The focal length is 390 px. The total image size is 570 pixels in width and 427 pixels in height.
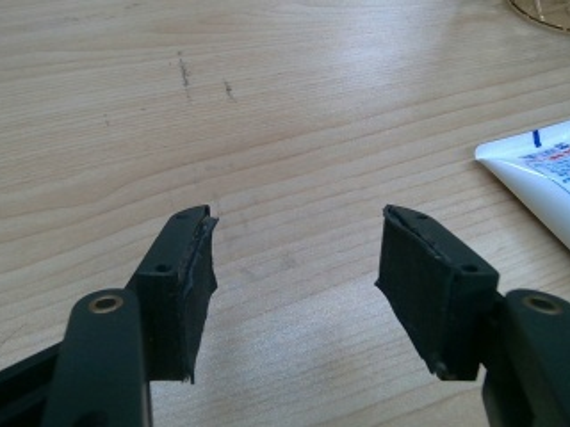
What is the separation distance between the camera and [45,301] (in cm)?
13.9

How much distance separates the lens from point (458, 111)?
0.660 ft

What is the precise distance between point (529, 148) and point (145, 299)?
182mm

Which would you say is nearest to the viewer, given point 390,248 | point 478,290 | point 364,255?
point 478,290

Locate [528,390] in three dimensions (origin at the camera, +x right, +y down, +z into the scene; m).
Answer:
(0.036, 0.026, 0.059)

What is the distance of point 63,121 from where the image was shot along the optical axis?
186 mm

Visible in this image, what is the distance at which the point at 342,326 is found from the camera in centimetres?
14.1

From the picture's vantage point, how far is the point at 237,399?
0.415ft

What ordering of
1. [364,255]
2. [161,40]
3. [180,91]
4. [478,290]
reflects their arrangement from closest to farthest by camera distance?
1. [478,290]
2. [364,255]
3. [180,91]
4. [161,40]

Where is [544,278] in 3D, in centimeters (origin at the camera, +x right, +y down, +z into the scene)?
(9.9, 2.5, 15.5)

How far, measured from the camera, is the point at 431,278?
79mm

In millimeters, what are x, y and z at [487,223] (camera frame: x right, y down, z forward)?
(84, 4, 167)

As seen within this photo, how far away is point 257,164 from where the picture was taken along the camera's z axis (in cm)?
17.7

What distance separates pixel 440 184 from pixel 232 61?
0.417 feet

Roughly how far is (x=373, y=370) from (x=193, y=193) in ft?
0.33

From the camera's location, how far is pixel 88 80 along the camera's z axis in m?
0.20

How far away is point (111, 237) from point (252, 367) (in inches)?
3.05

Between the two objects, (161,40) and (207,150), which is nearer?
(207,150)

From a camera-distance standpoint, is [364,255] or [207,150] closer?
[364,255]

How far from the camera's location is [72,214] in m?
0.16

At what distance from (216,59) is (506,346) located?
19.7cm

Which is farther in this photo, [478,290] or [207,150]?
[207,150]

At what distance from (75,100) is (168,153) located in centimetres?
6.4
